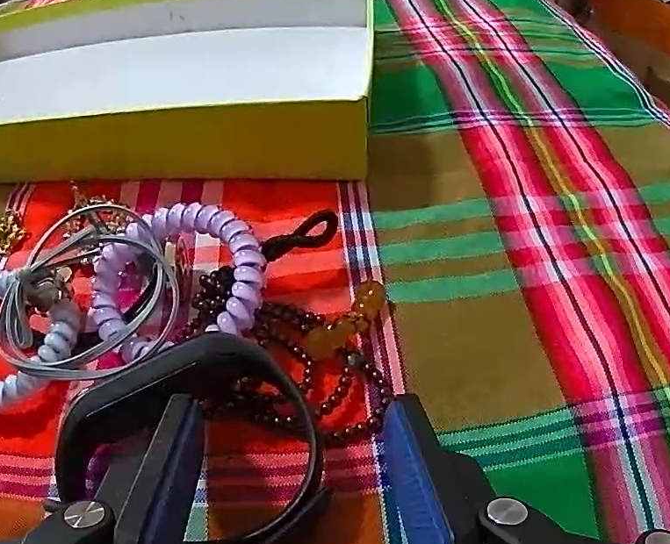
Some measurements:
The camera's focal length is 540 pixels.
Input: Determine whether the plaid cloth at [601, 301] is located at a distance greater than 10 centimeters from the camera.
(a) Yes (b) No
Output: (a)
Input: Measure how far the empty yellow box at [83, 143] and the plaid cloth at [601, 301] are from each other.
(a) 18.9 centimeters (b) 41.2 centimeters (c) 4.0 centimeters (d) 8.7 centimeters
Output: (a)
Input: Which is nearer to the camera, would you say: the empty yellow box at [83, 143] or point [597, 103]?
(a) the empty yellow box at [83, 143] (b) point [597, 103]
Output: (a)
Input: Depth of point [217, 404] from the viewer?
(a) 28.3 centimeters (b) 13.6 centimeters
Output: (b)
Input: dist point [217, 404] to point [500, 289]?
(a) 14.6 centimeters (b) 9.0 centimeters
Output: (b)
